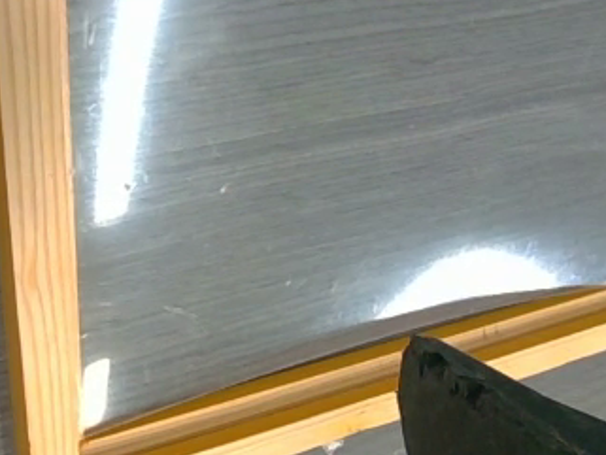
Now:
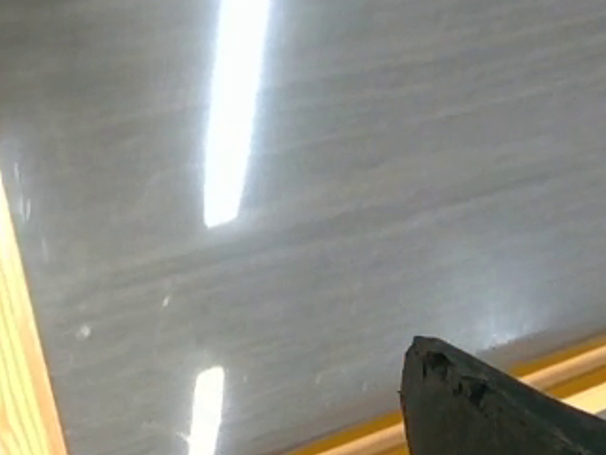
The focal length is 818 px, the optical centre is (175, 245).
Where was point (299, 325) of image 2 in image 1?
[327, 228]
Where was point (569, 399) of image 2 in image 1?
[562, 324]
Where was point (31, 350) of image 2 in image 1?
[62, 231]
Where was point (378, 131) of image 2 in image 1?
[427, 23]
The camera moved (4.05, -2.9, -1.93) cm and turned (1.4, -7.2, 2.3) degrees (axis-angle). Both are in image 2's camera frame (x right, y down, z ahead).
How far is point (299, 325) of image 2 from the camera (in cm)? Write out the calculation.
Match in image 1: (327, 228)
Lens distortion: small
With the camera's turn undone = (327, 228) rotated by (-1.4, 7.2, -2.3) degrees = (436, 239)
Disparity in x = 436 - 299 = 137 px
Pixels from centre = 436 - 175 = 261 px
Depth = (focal length * move right - pixels from centre * move ahead) / disparity = (818 * 4.05 - 261 * (-1.93)) / 137 = (3312.9 - (-503.73)) / 137 = 3816.63 / 137 = 27.9 cm
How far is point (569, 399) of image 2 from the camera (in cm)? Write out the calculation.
Match in image 1: (562, 324)
Lens distortion: small
With the camera's turn undone = (562, 324) rotated by (-1.4, 7.2, -2.3) degrees = (701, 332)
Disparity in x = 701 - 569 = 132 px
Pixels from centre = 701 - 175 = 526 px
Depth = (focal length * move right - pixels from centre * move ahead) / disparity = (818 * 4.05 - 526 * (-1.93)) / 132 = (3312.9 - (-1015.18)) / 132 = 4328.08 / 132 = 32.8 cm
